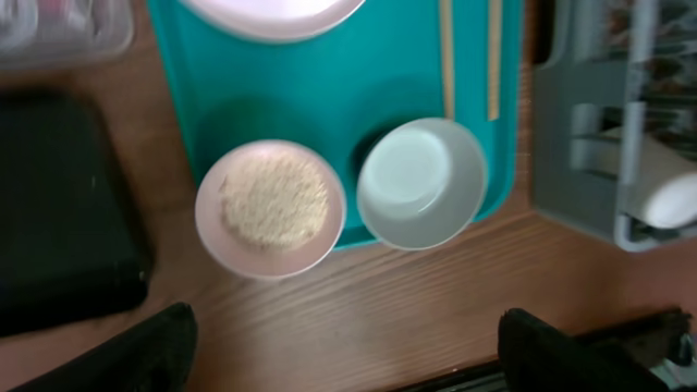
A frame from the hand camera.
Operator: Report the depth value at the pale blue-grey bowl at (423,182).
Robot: 0.35 m.
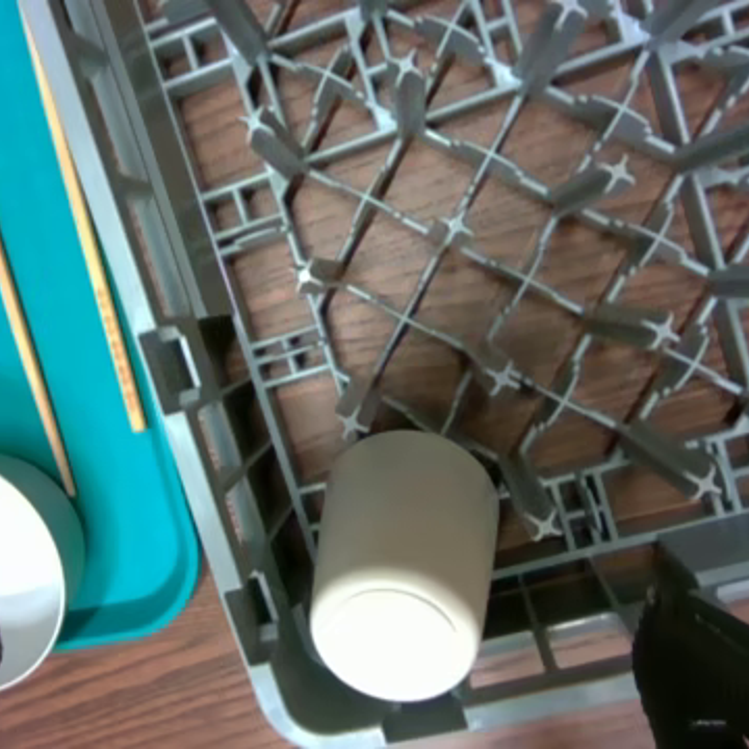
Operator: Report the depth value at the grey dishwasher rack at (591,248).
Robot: 0.29 m.
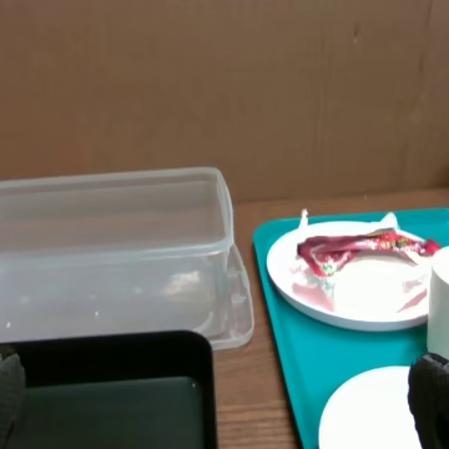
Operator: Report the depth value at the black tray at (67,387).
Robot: 0.32 m.
